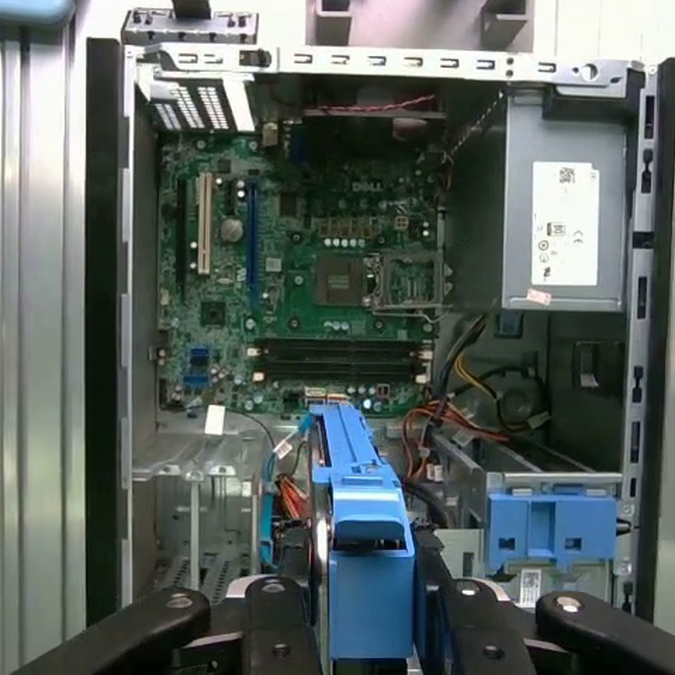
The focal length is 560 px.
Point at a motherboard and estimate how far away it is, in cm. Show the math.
Pixel: (305, 280)
Edge pixels: (160, 266), (445, 270)
Size in the image = √((445 − 160)² + (270 − 266)²) = 285 px
Physical size ≈ 24.5 cm
Distance = focal length × physical size / size in the image = 560 × 24.5 / 285 = 48.1 cm
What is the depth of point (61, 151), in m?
0.49
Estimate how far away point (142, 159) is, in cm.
43.9
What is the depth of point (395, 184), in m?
0.49
